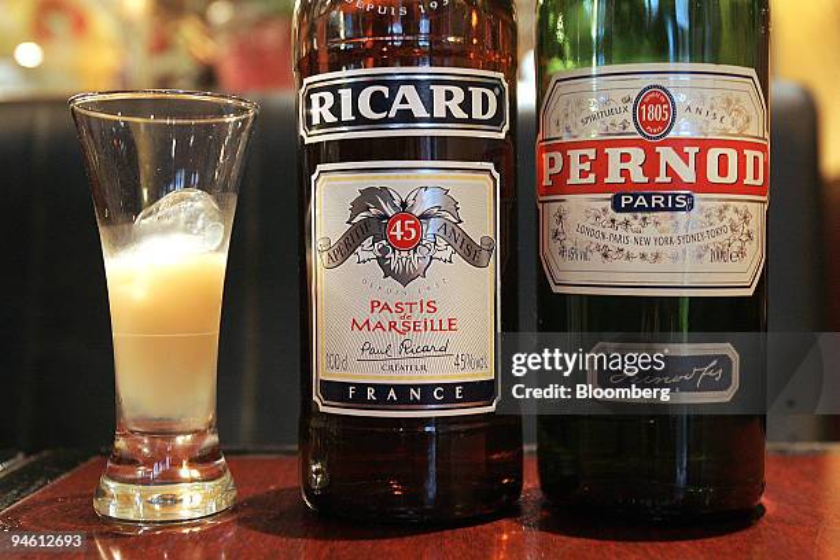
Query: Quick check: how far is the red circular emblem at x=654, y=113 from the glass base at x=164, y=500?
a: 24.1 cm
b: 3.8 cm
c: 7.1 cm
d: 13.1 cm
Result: a
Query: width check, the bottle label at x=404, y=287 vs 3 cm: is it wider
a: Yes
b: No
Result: a
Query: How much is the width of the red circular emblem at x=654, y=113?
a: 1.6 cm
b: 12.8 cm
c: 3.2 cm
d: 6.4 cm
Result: a
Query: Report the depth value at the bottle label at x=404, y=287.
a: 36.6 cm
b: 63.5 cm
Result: b
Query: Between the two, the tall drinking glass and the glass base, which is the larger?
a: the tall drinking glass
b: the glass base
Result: a
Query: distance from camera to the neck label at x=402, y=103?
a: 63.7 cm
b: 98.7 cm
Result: a
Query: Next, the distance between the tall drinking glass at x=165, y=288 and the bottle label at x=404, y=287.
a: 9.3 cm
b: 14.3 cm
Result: a
